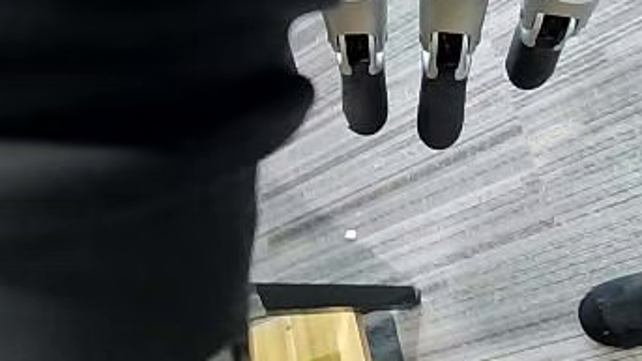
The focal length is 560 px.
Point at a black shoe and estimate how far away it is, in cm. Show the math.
Pixel: (626, 309)
Edge pixels: (633, 275), (633, 346)
Apparent span = 346 - 275 = 71 px
Physical span ≈ 6.5 cm
Depth = focal length × physical span / apparent span = 560 × 6.5 / 71 = 51.3 cm
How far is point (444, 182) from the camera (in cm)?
66.3
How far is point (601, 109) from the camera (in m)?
0.584
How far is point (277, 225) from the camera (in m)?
0.792
